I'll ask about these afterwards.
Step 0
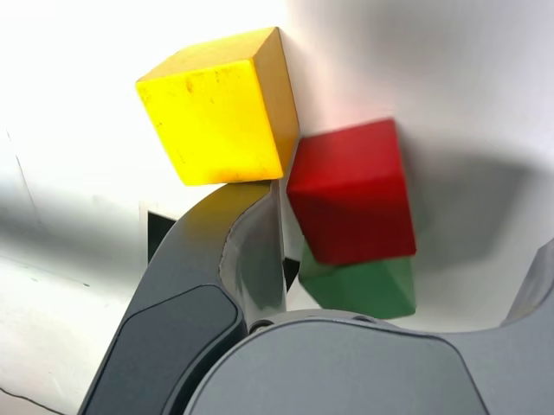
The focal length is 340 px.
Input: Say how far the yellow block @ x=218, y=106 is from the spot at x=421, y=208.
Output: ~11.0 centimeters
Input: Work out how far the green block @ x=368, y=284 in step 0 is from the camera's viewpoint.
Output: ~14.0 centimeters
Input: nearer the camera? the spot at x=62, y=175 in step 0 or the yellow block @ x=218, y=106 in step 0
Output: The yellow block @ x=218, y=106 in step 0
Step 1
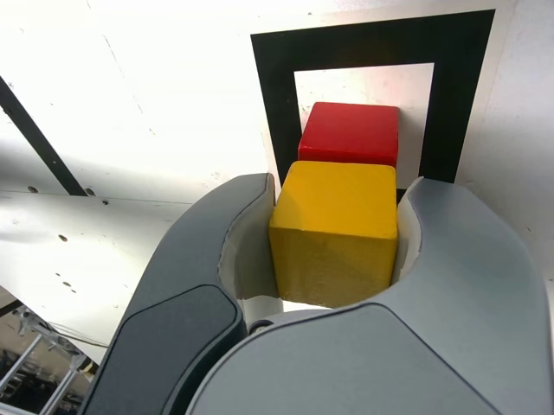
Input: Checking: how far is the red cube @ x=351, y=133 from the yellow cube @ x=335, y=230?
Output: ~6.0 centimeters
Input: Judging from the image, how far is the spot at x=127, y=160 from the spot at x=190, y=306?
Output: ~19.1 centimeters
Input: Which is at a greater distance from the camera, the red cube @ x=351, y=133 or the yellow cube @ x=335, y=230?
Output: The red cube
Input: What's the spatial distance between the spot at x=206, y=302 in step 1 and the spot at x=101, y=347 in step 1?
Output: ~64.1 centimeters
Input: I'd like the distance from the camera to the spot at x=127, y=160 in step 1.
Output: ~23.4 centimeters
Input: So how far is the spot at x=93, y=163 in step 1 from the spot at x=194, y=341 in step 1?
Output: ~22.4 centimeters
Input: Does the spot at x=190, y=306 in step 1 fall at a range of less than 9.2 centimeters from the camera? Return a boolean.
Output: True
